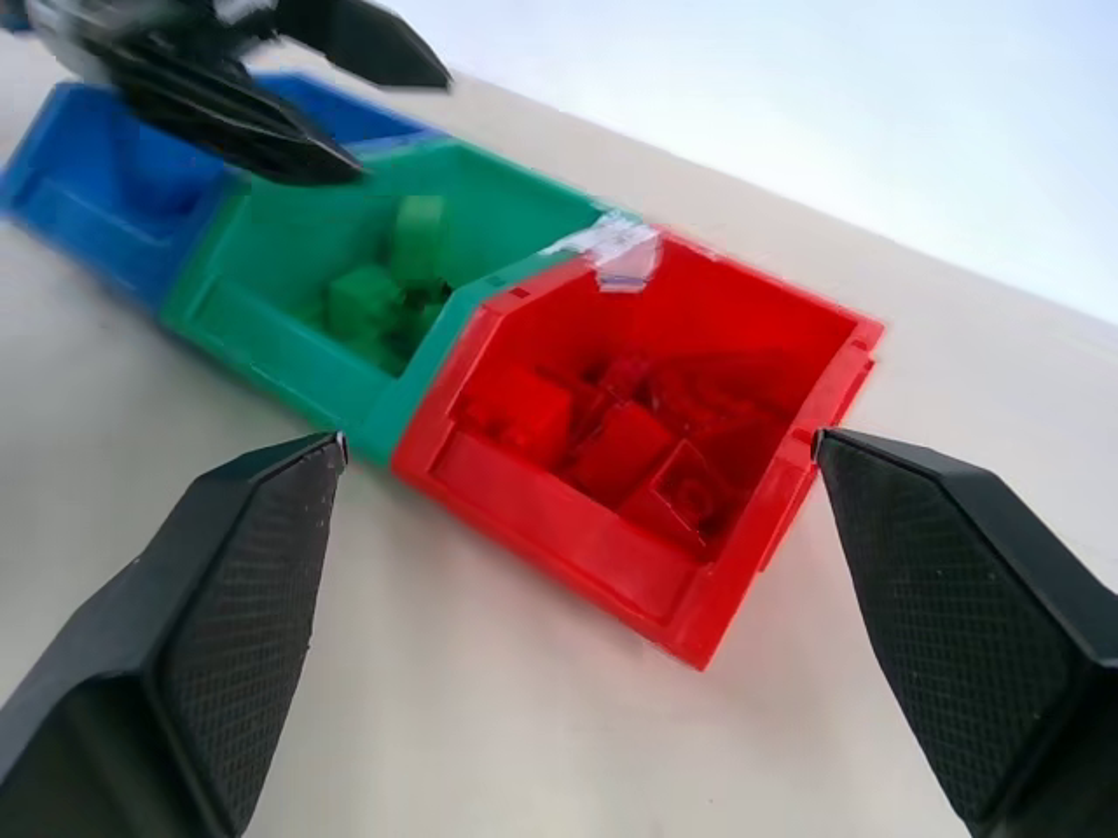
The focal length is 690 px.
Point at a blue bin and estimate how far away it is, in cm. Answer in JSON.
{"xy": [117, 192], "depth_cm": 33.6}
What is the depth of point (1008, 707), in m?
0.063
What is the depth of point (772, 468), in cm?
20.8
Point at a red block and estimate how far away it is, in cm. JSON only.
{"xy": [619, 435], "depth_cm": 24.4}
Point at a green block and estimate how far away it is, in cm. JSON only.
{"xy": [250, 297], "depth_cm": 26.2}
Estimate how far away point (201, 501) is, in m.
0.072
